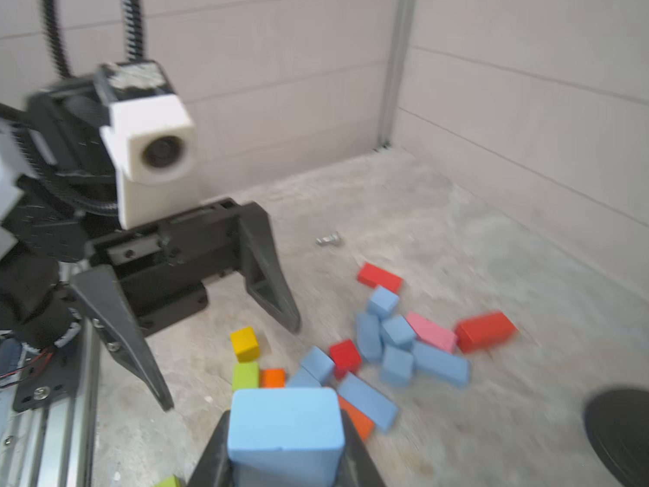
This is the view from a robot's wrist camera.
Guess how far the surface at (138, 365) is from the lens. (Unit: cm) Answer in JSON. -> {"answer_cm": 14.1}
For this image, determine the depth of the surface at (437, 263). (Unit: cm) Answer in JSON. -> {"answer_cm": 51.4}
How far from the camera would you say the surface at (612, 44) is in cm? Answer in JSON. -> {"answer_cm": 44.5}
what is distance of the surface at (618, 314) to the camera
(Unit: cm) Answer in JSON. -> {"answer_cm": 45.4}
Let me know the depth of the surface at (368, 230). (Unit: cm) Answer in JSON. -> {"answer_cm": 57.1}
Quick one: depth of the surface at (481, 274) in cm? Answer in JSON. -> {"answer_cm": 49.8}
What distance is the surface at (364, 70) from the camera at in cm? Answer in JSON. -> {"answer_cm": 72.7}
If I drew a straight line from the surface at (364, 70) to the surface at (437, 263), how long would it be in cm? Answer in JSON. -> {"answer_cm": 47.2}
